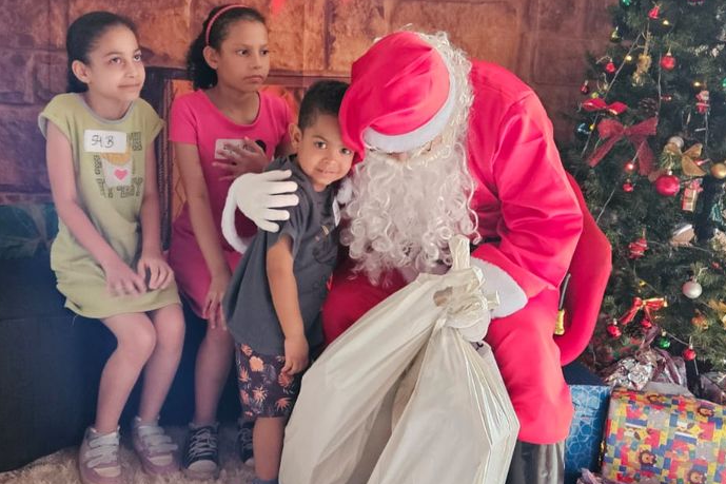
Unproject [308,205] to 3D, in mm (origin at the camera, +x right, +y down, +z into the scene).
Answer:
(-129, -87, 1821)

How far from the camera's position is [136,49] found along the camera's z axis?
6.77 feet

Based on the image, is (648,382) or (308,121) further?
(648,382)

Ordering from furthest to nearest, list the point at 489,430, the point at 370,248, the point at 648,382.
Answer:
the point at 648,382 > the point at 370,248 > the point at 489,430

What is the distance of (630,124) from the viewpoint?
2378mm

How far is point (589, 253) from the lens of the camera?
192cm

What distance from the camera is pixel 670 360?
94.9 inches

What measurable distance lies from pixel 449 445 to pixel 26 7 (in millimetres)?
1885

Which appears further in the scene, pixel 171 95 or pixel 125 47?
pixel 171 95

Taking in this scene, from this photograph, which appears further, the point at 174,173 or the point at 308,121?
the point at 174,173

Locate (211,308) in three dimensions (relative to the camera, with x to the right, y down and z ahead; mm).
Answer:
(-416, 180, 2124)

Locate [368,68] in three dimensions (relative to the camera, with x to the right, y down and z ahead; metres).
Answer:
(0.01, -0.38, 1.71)

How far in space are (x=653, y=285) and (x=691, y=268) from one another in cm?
12

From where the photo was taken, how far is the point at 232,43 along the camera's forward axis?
211 centimetres

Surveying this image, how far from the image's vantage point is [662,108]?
2344 millimetres

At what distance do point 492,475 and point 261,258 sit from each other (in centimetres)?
70

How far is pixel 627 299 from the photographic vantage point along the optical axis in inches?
93.9

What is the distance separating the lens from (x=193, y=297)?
2241mm

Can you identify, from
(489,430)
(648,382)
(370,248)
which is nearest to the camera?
(489,430)

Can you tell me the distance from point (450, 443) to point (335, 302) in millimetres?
506

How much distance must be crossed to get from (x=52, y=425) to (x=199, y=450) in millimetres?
404

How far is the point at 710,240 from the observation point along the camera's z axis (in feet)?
7.68

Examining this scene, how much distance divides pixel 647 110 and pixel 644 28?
0.25 m
